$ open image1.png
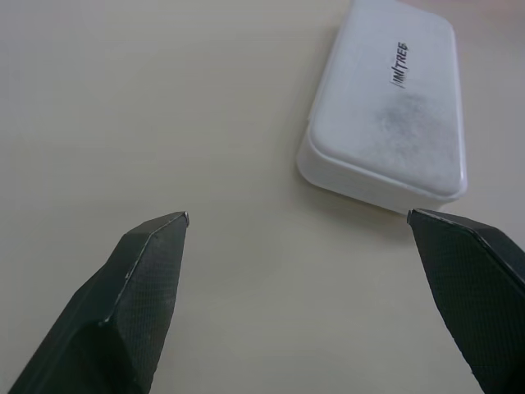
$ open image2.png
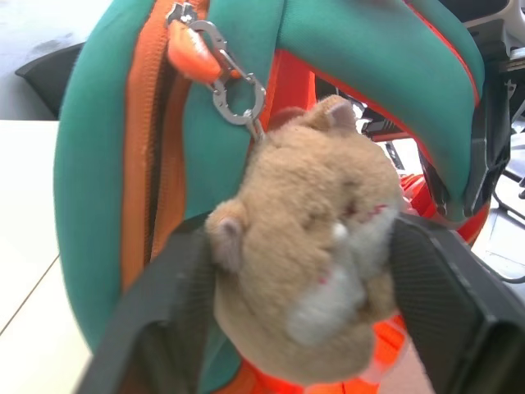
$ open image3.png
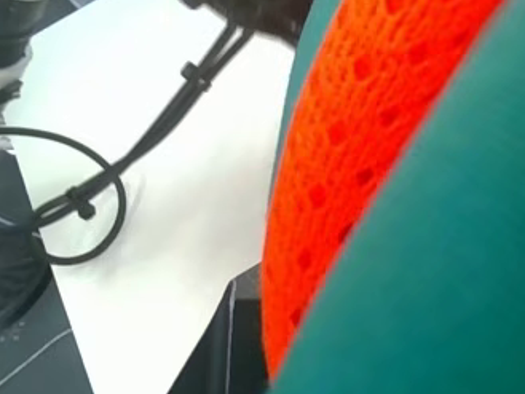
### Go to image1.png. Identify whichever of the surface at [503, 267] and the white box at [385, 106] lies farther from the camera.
The white box at [385, 106]

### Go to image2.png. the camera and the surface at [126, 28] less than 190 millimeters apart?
Yes

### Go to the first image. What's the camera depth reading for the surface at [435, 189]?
145 millimeters

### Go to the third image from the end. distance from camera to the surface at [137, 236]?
72 millimeters

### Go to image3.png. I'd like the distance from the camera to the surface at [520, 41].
61 millimeters

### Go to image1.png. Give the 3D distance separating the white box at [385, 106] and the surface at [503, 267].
117 millimeters

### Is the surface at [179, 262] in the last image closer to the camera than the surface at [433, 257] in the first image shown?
No

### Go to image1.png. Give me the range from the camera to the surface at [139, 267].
65 millimeters

